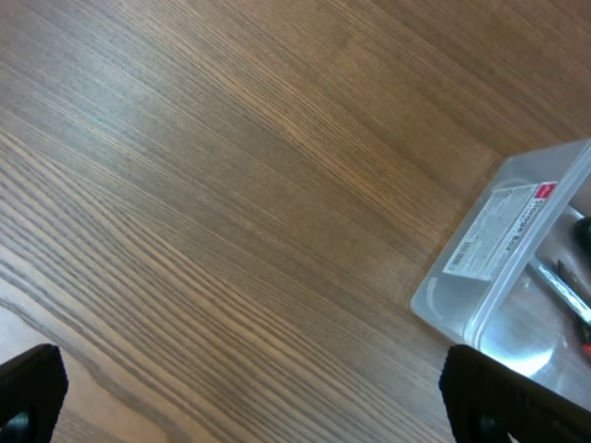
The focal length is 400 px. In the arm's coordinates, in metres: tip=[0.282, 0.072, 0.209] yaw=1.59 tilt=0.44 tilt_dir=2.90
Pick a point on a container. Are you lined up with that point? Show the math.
Container: pixel (482, 299)
Spot straight below the gripper: (219, 256)
Offset right in the image ≈ 0.157 m
Offset up in the image ≈ -0.017 m
Image right, in the arm's axes = (cos(yaw), sin(yaw)) = (cos(1.59), sin(1.59)) = (-0.019, 1.000)
Image up, in the arm's axes = (-sin(yaw), cos(yaw)) = (-1.000, -0.019)
Move = offset right * image right + offset up * image up = 0.157 * (-0.019, 1.000) + (-0.017) * (-1.000, -0.019) = (0.014, 0.157) m
Goal = tip + move = (0.282, 0.072) + (0.014, 0.157) = (0.296, 0.229) m
Distance to move = sqrt(0.014^2 + 0.157^2) = 0.158 m
Lined up (within 0.02 m)? 0.158 >= 0.02, so no
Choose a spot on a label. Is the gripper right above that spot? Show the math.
Label: pixel (515, 203)
Spot straight below the gripper: (219, 256)
Offset right in the image ≈ 0.205 m
Offset up in the image ≈ 0.043 m
Image right, in the arm's axes = (cos(yaw), sin(yaw)) = (cos(1.59), sin(1.59)) = (-0.019, 1.000)
Image up, in the arm's axes = (-sin(yaw), cos(yaw)) = (-1.000, -0.019)
Move = offset right * image right + offset up * image up = 0.205 * (-0.019, 1.000) + 0.043 * (-1.000, -0.019) = (-0.047, 0.204) m
Goal = tip + move = (0.282, 0.072) + (-0.047, 0.204) = (0.235, 0.276) m
Distance to move = sqrt((-0.047)^2 + 0.204^2) = 0.209 m
Lined up (within 0.02 m)? 0.209 >= 0.02, so no
